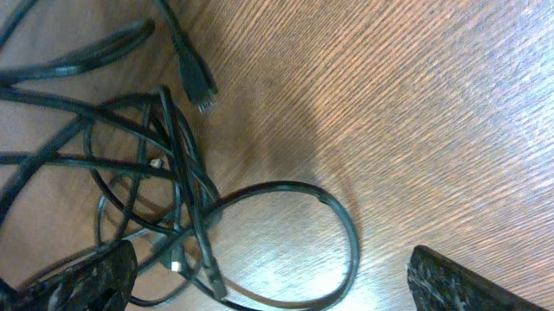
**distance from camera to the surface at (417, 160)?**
0.144 m

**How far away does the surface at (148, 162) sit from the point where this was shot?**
0.218 m

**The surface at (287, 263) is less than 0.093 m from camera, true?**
No

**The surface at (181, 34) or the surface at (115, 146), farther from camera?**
The surface at (115, 146)

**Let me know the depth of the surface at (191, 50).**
0.166 m

